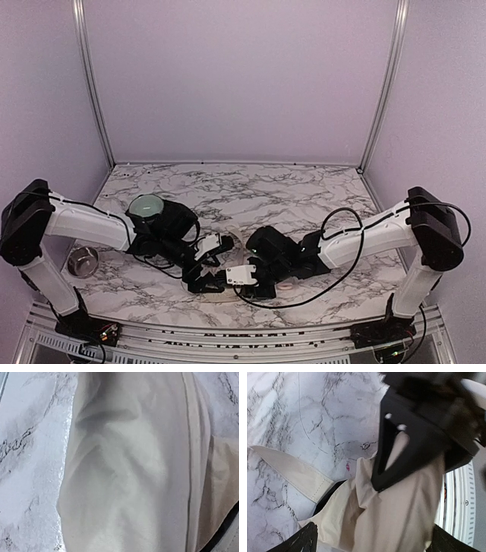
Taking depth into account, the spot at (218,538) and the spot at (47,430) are 12.9 cm apart.
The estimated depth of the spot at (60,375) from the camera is 13.6 cm.
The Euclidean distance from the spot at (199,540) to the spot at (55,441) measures 10.5 cm.
